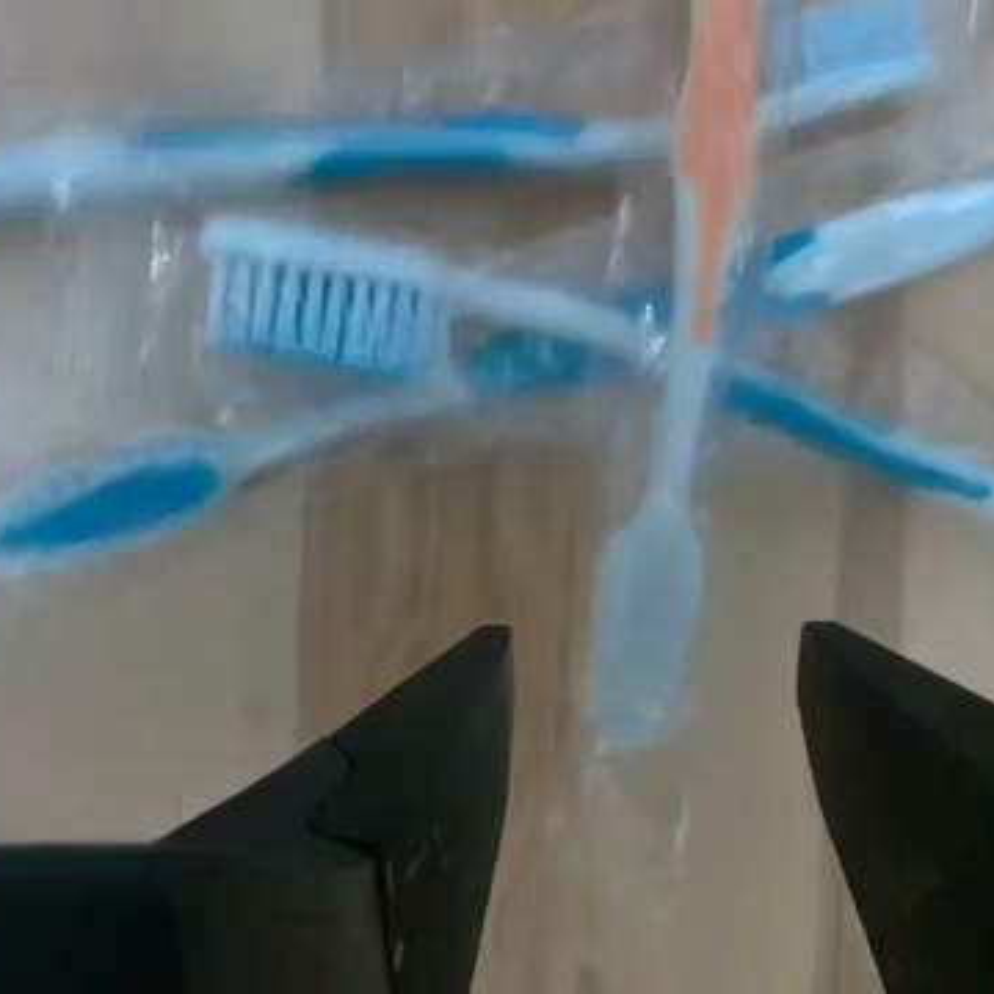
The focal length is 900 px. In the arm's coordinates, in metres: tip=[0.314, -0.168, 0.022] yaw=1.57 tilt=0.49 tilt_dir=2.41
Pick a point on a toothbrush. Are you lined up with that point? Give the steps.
Toothbrush: at (655, 556)
Spot straight below the gripper: (584, 630)
Gap right in the image ≈ 0.012 m
Gap up in the image ≈ 0.011 m
Image right, in the arm's axes = (cos(yaw), sin(yaw)) = (cos(1.57), sin(1.57)) = (0.001, 1.000)
Image up, in the arm's axes = (-sin(yaw), cos(yaw)) = (-1.000, 0.001)
Move = gap right × image right + gap up × image up = 0.012 × (0.001, 1.000) + 0.011 × (-1.000, 0.001) = (-0.011, 0.012) m
New position = tip + move = (0.314, -0.168) + (-0.011, 0.012) = (0.303, -0.156) m
Length of the move = √((-0.011)² + 0.012²) = 0.016 m
Lined up (within 0.02 m)? 0.016 < 0.02, so yes
